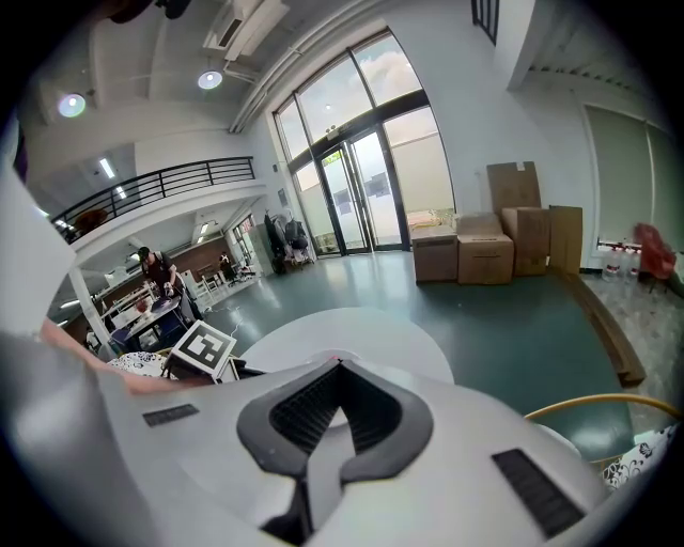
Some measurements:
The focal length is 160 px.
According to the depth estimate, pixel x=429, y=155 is 2.0 m from the camera.
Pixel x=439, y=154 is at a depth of 1.9 m.
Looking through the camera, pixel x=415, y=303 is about 1.4 m away.
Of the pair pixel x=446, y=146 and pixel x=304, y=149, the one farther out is pixel x=304, y=149.
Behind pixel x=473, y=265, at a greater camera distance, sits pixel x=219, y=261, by 4.6 m.
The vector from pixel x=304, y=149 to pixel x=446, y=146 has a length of 3.0 m.
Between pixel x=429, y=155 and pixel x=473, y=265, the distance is 1.9 m.
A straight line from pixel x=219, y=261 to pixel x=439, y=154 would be 8.0 m long.
